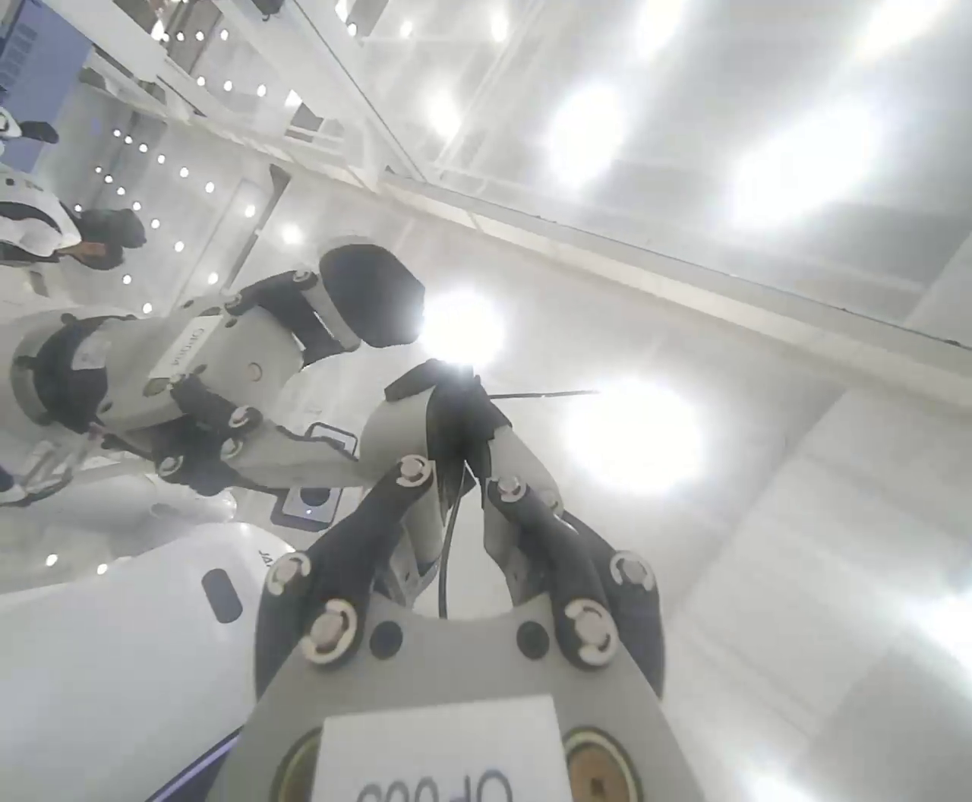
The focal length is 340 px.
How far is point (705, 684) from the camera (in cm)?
378.2
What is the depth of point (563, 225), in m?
4.249
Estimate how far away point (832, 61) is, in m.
3.135
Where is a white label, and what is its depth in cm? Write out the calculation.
Location: (474, 750)
Edge pixels: (320, 748), (563, 748)
Size in pixels = 563 − 320 = 243 px
Actual size ≈ 3.4 cm
Distance from the camera = focal length × actual size / size in pixels = 340 × 3.4 / 243 = 4.8 cm
